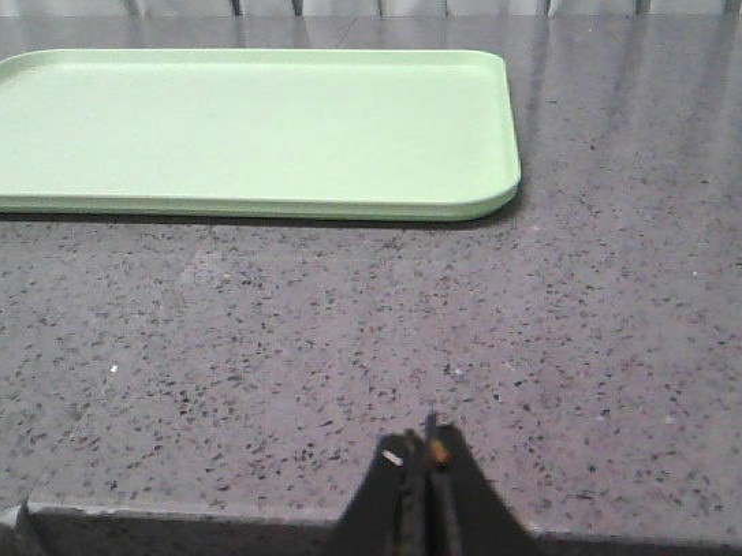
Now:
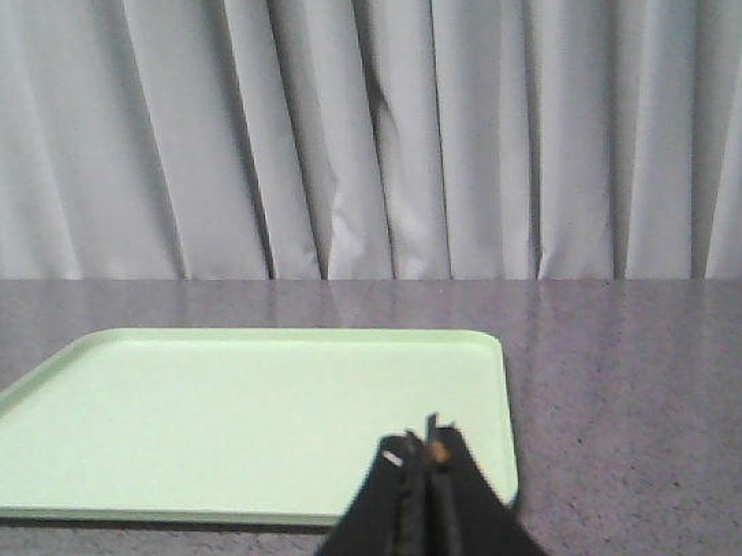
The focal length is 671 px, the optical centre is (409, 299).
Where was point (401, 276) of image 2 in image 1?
[388, 12]
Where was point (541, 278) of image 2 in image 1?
[552, 13]
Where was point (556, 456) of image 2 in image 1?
[565, 161]
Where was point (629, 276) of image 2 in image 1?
[653, 11]
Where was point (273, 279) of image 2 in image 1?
[240, 15]
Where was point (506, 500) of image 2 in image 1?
[505, 190]
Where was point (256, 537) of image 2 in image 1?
[210, 228]
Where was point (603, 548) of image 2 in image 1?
[617, 236]
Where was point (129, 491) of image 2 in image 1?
[62, 187]
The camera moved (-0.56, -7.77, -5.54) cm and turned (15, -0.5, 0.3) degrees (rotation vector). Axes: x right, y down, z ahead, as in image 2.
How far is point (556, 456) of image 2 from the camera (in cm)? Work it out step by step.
In image 1: (565, 161)
Lens distortion: small
Corrected for the turn = (565, 161) rotated by (-15, 0.5, -0.3) degrees = (568, 338)
Parallax in y = 338 − 456 = -118 px
Pixels from centre = 338 − 299 = 39 px
Depth = (focal length × move down − pixels from centre × move ahead) / parallax = (671 × (-7.77) − 39 × (-5.54)) / (-118) = (-5213.67 − (-216.06)) / (-118) = -4997.61 / (-118) = 42.4 cm
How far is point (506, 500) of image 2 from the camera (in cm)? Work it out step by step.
In image 1: (505, 190)
Lens distortion: small
Corrected for the turn = (505, 190) rotated by (-15, 0.5, -0.3) degrees = (510, 366)
Parallax in y = 366 − 500 = -134 px
Pixels from centre = 366 − 299 = 67 px
Depth = (focal length × move down − pixels from centre × move ahead) / parallax = (671 × (-7.77) − 67 × (-5.54)) / (-134) = (-5213.67 − (-371.18)) / (-134) = -4842.49 / (-134) = 36.1 cm
